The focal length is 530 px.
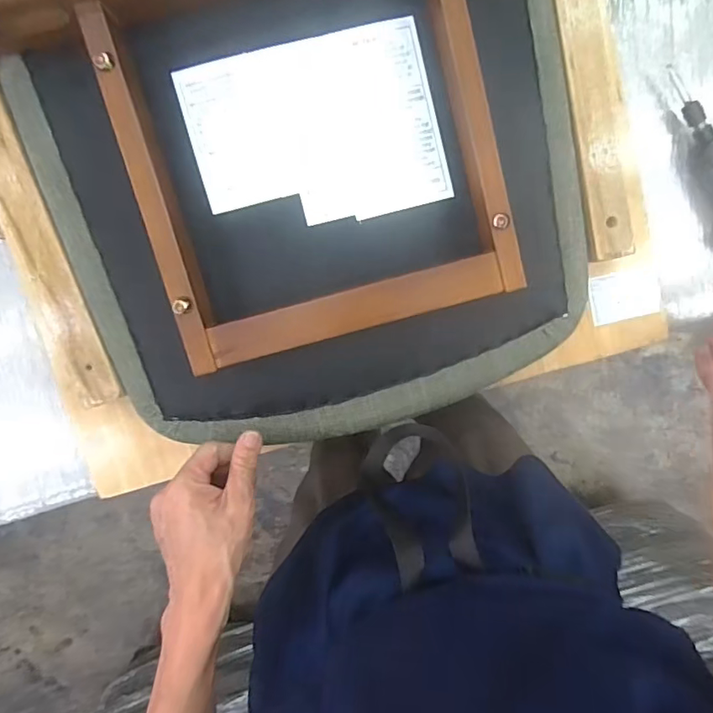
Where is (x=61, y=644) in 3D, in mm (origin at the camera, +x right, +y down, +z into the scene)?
(-706, 689, 1369)

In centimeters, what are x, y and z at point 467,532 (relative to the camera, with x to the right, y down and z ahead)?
(8.5, 13.1, 40.2)

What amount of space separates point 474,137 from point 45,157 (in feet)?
1.21

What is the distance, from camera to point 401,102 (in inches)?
17.58

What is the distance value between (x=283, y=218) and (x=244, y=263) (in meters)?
0.06

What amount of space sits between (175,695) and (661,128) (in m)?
0.64

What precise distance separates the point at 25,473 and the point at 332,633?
0.37 metres

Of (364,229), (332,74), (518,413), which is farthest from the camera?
(518,413)

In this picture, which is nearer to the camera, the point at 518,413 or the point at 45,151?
the point at 45,151

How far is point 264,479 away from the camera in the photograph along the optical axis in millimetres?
1302

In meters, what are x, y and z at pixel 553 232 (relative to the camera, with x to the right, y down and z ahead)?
(0.184, -0.117, 0.475)

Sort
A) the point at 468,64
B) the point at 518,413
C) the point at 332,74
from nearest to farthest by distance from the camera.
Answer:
the point at 468,64, the point at 332,74, the point at 518,413

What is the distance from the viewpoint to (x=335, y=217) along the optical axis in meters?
0.46

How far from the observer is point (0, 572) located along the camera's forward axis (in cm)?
131.3

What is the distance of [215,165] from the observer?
0.46m

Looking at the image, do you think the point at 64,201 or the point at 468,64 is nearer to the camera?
the point at 468,64

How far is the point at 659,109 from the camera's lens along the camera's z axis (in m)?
0.50

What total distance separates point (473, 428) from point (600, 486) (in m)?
0.91

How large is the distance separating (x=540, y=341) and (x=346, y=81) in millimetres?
292

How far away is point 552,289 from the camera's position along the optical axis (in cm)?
48.4

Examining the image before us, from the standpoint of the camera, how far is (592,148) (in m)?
0.46

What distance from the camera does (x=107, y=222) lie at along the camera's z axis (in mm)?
477

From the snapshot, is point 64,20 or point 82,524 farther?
point 82,524
